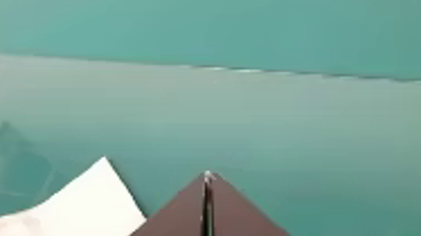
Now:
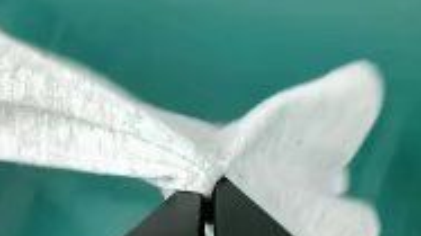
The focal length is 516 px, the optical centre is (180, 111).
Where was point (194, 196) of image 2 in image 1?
on the gripper
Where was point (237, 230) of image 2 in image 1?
on the gripper
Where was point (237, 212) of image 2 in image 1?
on the gripper
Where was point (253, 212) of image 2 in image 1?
on the gripper
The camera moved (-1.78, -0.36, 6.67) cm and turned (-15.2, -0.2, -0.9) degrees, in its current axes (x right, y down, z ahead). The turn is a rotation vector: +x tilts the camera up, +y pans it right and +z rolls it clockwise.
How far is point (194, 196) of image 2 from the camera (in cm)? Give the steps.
In image 1: it moves with the camera, so can't triangulate
Estimated depth ≈ 14.7 cm
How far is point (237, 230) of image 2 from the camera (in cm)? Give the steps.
In image 1: it moves with the camera, so can't triangulate
Estimated depth ≈ 12.3 cm
